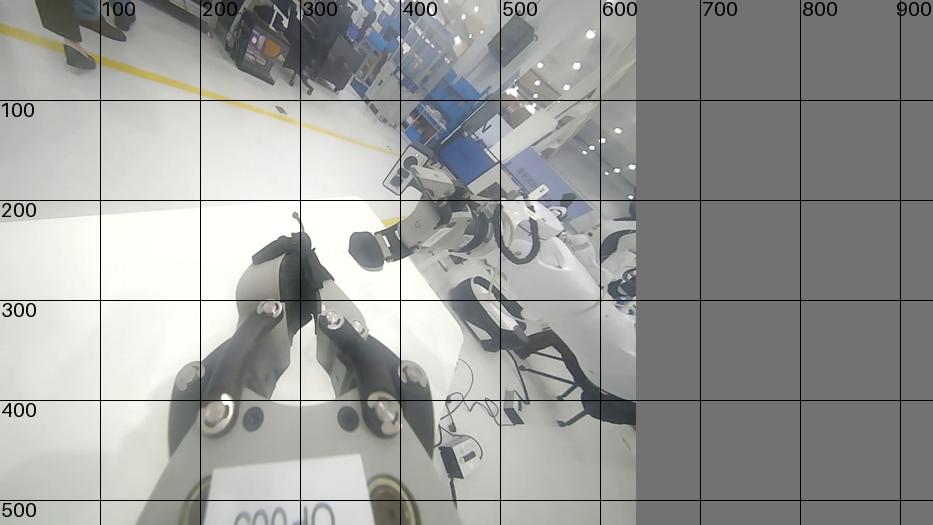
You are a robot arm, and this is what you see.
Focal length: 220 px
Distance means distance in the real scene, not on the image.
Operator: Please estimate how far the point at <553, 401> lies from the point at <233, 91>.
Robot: around 14.4 ft
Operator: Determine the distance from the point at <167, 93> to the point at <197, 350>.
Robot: around 6.6 ft
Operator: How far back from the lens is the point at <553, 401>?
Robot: around 7.4 ft
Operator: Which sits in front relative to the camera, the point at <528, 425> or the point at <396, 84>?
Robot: the point at <528, 425>
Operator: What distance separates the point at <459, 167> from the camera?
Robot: around 16.2 ft
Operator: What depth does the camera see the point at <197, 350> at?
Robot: around 1.0 ft
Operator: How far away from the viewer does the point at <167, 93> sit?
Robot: around 5.2 ft
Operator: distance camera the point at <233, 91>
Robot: around 6.8 ft
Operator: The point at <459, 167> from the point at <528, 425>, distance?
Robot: around 16.0 ft
